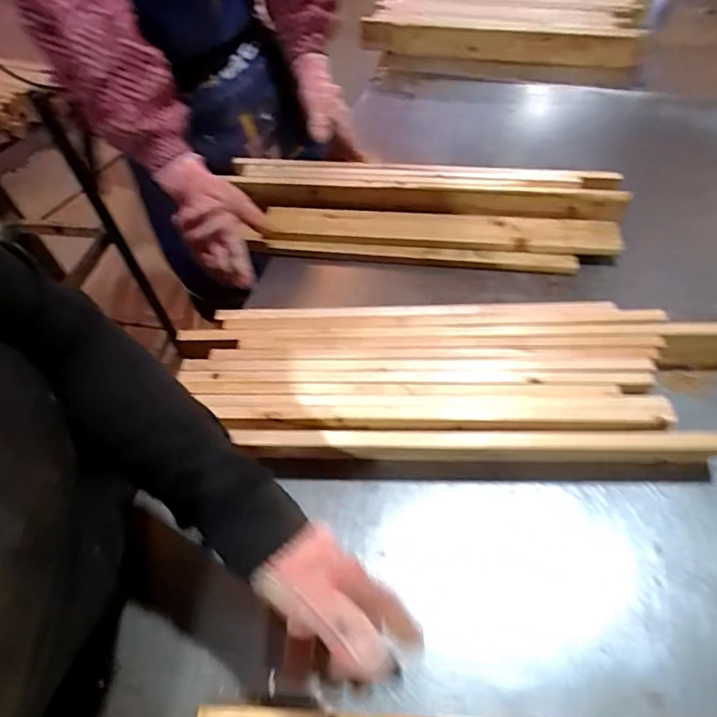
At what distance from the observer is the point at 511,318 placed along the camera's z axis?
0.56 metres

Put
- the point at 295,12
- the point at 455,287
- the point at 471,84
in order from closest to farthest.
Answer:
the point at 455,287 < the point at 295,12 < the point at 471,84

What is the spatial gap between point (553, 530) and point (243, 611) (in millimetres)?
298

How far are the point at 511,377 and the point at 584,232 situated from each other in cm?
29.2

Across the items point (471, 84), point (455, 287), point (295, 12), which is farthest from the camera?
point (471, 84)

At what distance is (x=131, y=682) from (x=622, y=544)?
45.2cm

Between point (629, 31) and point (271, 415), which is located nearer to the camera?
point (271, 415)

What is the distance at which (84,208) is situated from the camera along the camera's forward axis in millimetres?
1927

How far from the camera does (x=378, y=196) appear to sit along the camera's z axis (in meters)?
0.73

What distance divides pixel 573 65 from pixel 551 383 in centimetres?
79.7

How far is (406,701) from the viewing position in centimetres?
40.1

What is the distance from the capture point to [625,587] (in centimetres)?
44.3

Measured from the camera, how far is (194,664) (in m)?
0.42

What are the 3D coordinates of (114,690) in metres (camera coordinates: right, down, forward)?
(-0.205, 0.279, 0.412)

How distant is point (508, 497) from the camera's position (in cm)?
49.7

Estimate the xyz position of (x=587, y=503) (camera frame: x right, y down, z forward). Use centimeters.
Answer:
(22.3, 14.1, 48.4)

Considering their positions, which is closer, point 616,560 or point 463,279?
point 616,560

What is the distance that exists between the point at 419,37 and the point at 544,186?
57.3 centimetres

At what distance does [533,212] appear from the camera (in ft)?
2.31

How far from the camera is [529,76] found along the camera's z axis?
102.2 cm

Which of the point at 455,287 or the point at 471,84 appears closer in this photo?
the point at 455,287

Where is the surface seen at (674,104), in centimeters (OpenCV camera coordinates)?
(55.6, -44.8, 87.4)

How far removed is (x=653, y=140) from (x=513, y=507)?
772 millimetres
